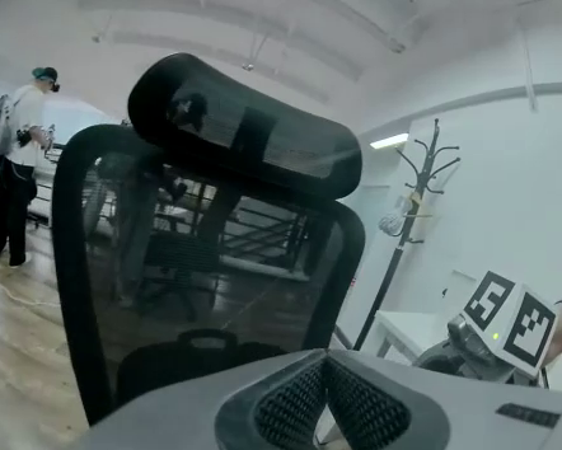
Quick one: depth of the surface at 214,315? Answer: 27.8 centimetres
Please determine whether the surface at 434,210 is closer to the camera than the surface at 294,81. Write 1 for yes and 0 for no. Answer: 1
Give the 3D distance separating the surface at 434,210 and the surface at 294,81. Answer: 403.5 centimetres
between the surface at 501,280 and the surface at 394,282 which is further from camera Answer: the surface at 394,282
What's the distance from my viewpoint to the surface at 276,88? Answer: 398.9 centimetres
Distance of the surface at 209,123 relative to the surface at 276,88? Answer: 472.1 centimetres
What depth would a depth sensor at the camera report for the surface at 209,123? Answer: 27.1 centimetres
